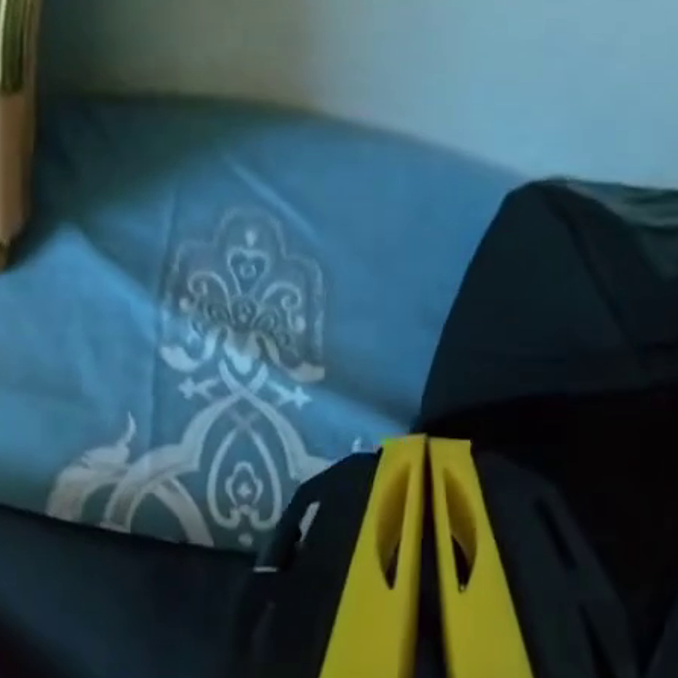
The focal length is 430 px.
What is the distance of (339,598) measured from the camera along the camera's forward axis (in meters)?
0.07

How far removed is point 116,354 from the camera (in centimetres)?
25.3

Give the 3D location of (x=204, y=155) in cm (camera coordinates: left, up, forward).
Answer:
(10.9, 14.7, 33.0)

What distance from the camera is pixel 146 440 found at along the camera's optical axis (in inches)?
9.26

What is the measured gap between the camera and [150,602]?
0.586ft

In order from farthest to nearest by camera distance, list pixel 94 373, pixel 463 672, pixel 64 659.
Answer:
pixel 94 373, pixel 64 659, pixel 463 672

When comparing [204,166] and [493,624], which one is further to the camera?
[204,166]

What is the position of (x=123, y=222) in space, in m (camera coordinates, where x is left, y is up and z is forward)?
(0.152, 0.088, 0.290)

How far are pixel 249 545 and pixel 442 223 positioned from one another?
0.935 ft

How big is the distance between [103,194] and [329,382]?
0.22m

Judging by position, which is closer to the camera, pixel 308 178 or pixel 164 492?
pixel 164 492

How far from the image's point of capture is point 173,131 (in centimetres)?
33.6

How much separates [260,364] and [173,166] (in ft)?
0.59

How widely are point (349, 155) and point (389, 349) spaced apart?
0.591ft

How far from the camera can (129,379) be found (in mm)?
248

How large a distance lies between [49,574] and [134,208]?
238 millimetres

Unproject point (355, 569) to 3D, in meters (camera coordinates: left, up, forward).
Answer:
(-0.002, -0.044, 0.075)

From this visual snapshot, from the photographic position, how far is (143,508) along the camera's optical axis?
21.8 cm

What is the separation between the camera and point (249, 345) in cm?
26.9

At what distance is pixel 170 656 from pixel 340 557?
164 mm

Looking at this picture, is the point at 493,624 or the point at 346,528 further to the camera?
the point at 346,528

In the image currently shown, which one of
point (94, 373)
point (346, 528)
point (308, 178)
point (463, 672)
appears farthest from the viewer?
point (308, 178)

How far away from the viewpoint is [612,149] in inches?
14.41
